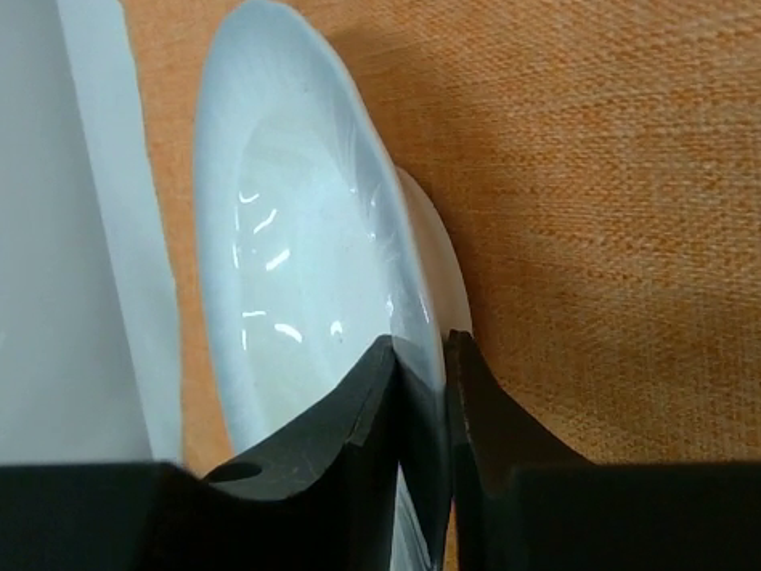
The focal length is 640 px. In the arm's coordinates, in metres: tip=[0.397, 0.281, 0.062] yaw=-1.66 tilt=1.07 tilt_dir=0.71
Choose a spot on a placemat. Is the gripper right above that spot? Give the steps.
Placemat: pixel (704, 116)
Spot straight below the gripper: (495, 328)
Offset right in the image ≈ 0.055 m
Offset up in the image ≈ 0.051 m
Image right, in the arm's axes = (cos(yaw), sin(yaw)) = (cos(-1.66), sin(-1.66)) = (-0.089, -0.996)
Image up, in the arm's axes = (-sin(yaw), cos(yaw)) = (0.996, -0.089)
Move = offset right × image right + offset up × image up = 0.055 × (-0.089, -0.996) + 0.051 × (0.996, -0.089) = (0.046, -0.059) m
New position = tip + move = (0.397, 0.281) + (0.046, -0.059) = (0.443, 0.222) m
Length of the move = √(0.046² + (-0.059)²) = 0.075 m
Lined up (within 0.02 m)? 0.075 ≥ 0.02, so no
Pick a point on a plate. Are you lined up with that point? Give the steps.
Plate: pixel (302, 244)
Spot straight below the gripper: (495, 328)
Offset right in the image ≈ -0.075 m
Offset up in the image ≈ 0.012 m
Image right, in the arm's axes = (cos(yaw), sin(yaw)) = (cos(-1.66), sin(-1.66)) = (-0.089, -0.996)
Image up, in the arm's axes = (-sin(yaw), cos(yaw)) = (0.996, -0.089)
Move = offset right × image right + offset up × image up = -0.075 × (-0.089, -0.996) + 0.012 × (0.996, -0.089) = (0.019, 0.074) m
New position = tip + move = (0.397, 0.281) + (0.019, 0.074) = (0.416, 0.355) m
Length of the move = √(0.019² + 0.074²) = 0.076 m
Lined up (within 0.02 m)? 0.076 ≥ 0.02, so no
